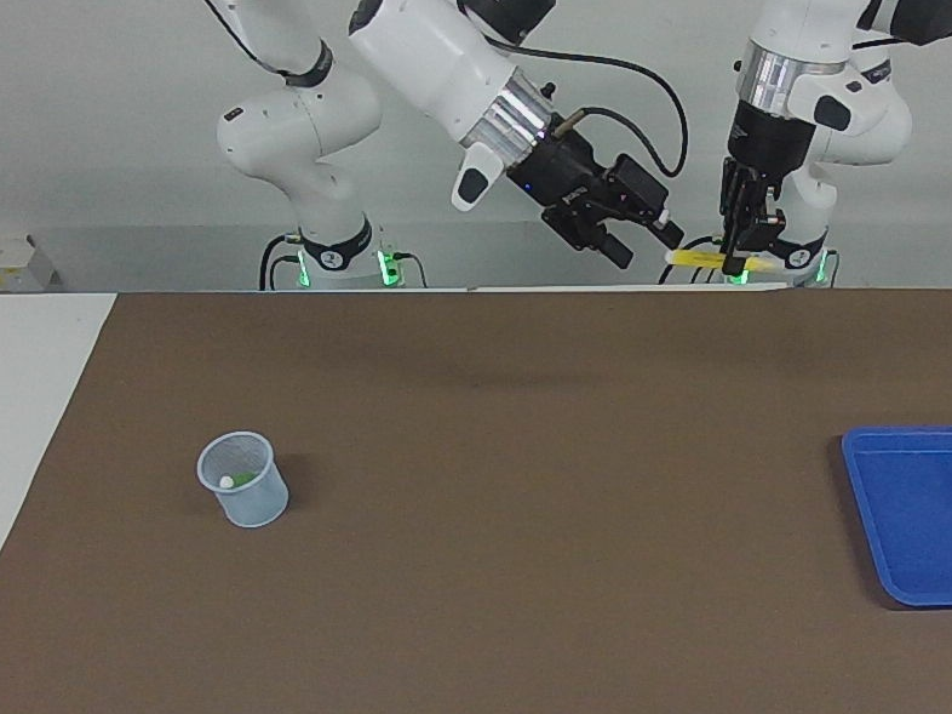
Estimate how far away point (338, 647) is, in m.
0.888
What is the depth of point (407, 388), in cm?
111.8
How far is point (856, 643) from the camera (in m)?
0.901
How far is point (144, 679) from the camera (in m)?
0.862
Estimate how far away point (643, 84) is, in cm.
160.9
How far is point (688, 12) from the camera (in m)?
1.499
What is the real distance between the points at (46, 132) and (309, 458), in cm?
120.4
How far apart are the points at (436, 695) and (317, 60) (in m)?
0.877
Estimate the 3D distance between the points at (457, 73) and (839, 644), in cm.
75.2
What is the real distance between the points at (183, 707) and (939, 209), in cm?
198.3
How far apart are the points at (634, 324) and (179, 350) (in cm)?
71.2
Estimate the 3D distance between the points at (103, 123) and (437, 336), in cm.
105.7
